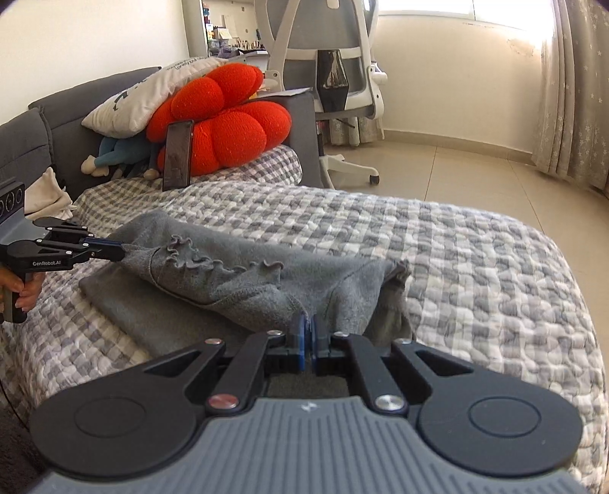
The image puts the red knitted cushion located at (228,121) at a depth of 573 mm.
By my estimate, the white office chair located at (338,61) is 911 mm from the camera.
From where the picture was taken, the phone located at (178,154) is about 550 mm away.
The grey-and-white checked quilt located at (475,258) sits 268 mm from the camera.
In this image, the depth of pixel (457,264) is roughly 265 mm.
